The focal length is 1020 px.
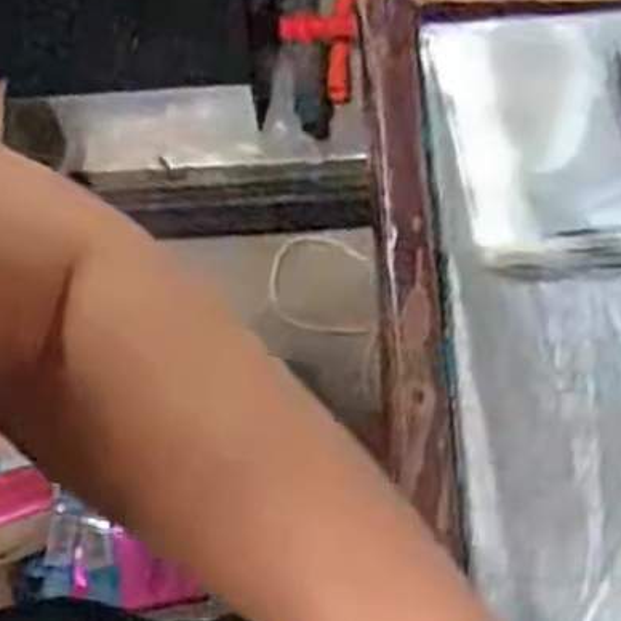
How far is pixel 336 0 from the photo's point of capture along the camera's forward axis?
131.1cm

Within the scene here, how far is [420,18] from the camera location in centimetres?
48.4

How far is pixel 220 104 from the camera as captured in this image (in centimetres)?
122.7

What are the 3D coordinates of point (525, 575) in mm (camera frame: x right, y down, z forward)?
(75, 92, 342)

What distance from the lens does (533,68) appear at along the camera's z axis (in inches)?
18.48

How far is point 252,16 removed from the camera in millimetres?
1345

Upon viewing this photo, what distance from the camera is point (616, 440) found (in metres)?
0.375

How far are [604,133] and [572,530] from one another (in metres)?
0.180

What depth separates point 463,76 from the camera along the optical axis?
0.459 metres

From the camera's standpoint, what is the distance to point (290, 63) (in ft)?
4.217

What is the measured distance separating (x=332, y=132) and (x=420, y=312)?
87.6cm

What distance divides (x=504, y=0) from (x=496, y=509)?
0.249 m

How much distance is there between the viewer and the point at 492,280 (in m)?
0.414

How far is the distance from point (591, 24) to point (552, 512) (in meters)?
0.241

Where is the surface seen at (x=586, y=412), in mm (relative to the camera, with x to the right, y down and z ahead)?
(105, 39, 382)

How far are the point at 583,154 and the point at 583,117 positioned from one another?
0.069 feet

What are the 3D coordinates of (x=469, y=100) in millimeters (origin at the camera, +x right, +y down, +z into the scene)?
(69, -89, 454)
